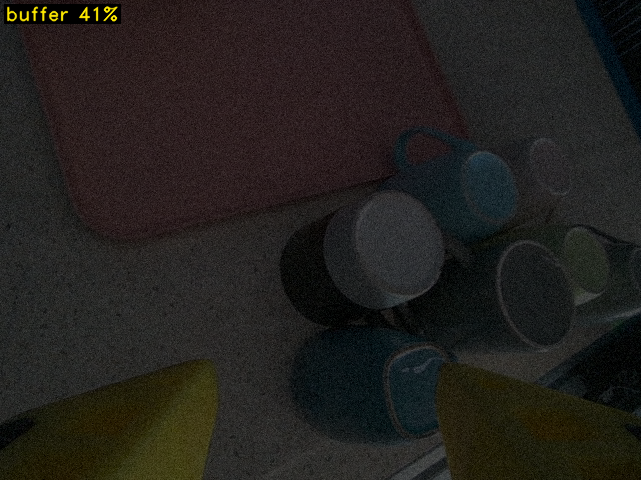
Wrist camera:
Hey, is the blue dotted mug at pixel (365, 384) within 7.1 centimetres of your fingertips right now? Nope
